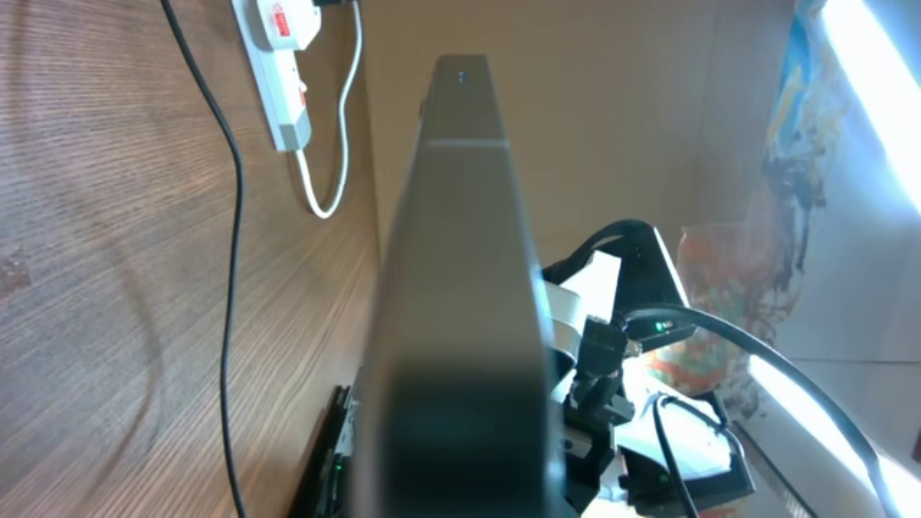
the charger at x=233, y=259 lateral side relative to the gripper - Left
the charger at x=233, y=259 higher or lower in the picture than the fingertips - Higher
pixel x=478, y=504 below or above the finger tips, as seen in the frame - Below
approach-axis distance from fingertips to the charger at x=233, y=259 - 259 mm
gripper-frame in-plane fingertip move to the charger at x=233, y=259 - 180 mm left, 89 mm down
